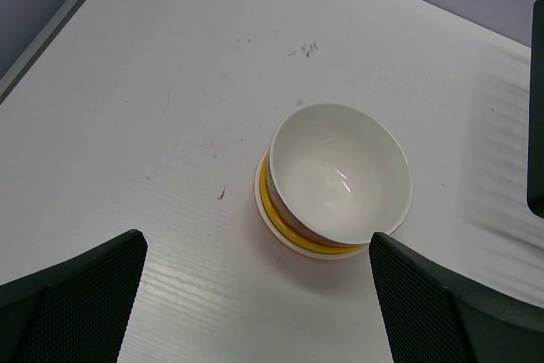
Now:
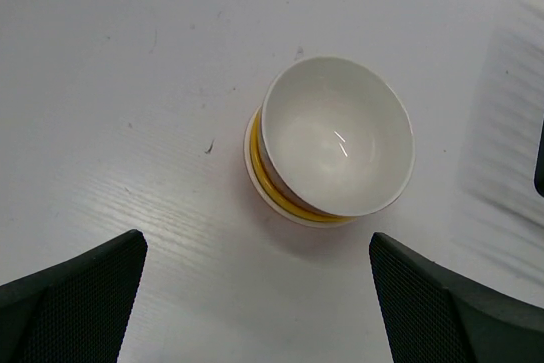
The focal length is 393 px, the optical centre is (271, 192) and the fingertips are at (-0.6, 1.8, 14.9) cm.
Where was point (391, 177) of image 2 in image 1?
[393, 207]
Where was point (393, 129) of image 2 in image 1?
[390, 163]
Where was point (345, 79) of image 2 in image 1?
[342, 122]
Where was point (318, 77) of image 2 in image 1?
[317, 121]
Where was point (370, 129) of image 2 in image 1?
[369, 165]
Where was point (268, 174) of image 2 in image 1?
[279, 211]
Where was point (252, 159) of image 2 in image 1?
[263, 200]
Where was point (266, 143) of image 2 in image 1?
[275, 181]
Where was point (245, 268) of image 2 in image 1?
[261, 306]
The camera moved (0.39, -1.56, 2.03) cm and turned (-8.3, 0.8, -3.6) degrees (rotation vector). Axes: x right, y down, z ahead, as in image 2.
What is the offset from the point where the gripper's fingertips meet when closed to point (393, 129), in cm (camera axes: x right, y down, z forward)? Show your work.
Match in image 1: (390, 163)
Lens distortion: small
With the camera's turn undone = (390, 163) rotated by (8.3, -0.8, 3.6) degrees = (390, 113)
Disparity in y = 113 - 129 = -16 px
Pixels from centre = 113 - 192 = -79 px
Depth = (focal length * move down - pixels from centre * move ahead) / disparity = (393 * (-1.56) - (-79) * 2.03) / (-16) = (-613.08 - (-160.37)) / (-16) = -452.71 / (-16) = 28.3 cm
Right of the camera = (x - centre x) * depth / focal length = (393 - 271) * 28.3 / 393 = 8.8 cm
Down from the camera = (y - centre y) * depth / focal length = (129 - 192) * 28.3 / 393 = -4.5 cm
Offset = (right, down, depth) - fingertips = (8.8, -4.5, 28.3) - (-0.6, 1.8, 14.9) = (9.4, -6.3, 13.4) cm
Between the fingers? no
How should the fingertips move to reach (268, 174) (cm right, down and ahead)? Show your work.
Match in image 1: (279, 211)
Lens distortion: small
With the camera's turn undone = (279, 211) rotated by (8.3, -0.8, 3.6) degrees = (274, 154)
Disparity in y = 154 - 174 = -20 px
Pixels from centre = 154 - 192 = -38 px
Depth = (focal length * move down - pixels from centre * move ahead) / disparity = (393 * (-1.56) - (-38) * 2.03) / (-20) = (-613.08 - (-77.14)) / (-20) = -535.94 / (-20) = 26.8 cm
Right of the camera = (x - centre x) * depth / focal length = (268 - 271) * 26.8 / 393 = -0.2 cm
Down from the camera = (y - centre y) * depth / focal length = (174 - 192) * 26.8 / 393 = -1.2 cm
Offset = (right, down, depth) - fingertips = (-0.2, -1.2, 26.8) - (-0.6, 1.8, 14.9) = (0.4, -3.0, 11.9) cm
Between the fingers? no
